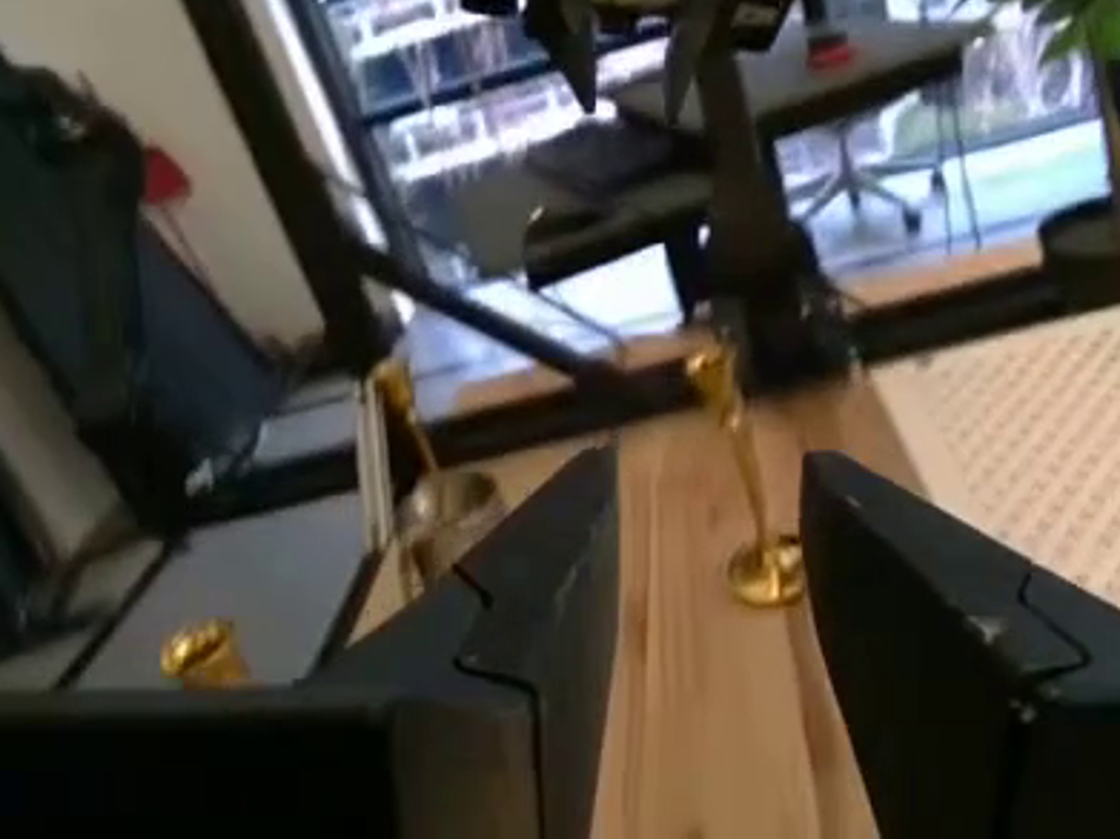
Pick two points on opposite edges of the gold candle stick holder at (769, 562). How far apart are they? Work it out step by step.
Real size ≈ 17.0 cm
Opposite edges: (720, 346), (772, 604)
Size in the image = √((772 − 720)² + (604 − 346)²) = 263 px
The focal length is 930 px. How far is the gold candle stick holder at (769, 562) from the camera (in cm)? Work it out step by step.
Distance from the camera = focal length × real size / size in the image = 930 × 17.0 / 263 = 60.1 cm
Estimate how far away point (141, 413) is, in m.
0.856
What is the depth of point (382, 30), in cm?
381.9
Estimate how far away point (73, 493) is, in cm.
315.7
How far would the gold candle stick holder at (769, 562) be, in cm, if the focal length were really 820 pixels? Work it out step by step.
Distance from the camera = focal length × real size / size in the image = 820 × 17.0 / 263 = 53.0 cm
